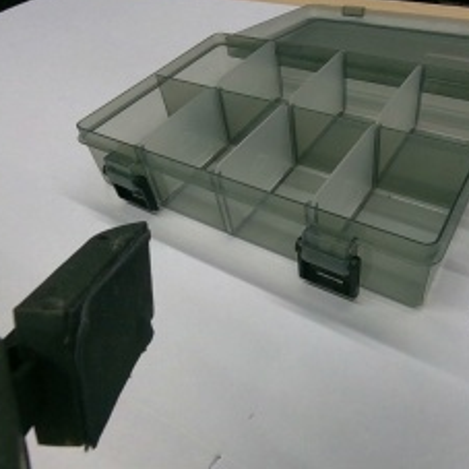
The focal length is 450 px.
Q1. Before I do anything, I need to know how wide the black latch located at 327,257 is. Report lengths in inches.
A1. About 1.0 inches.

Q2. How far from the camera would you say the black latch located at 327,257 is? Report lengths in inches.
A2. About 7.0 inches.

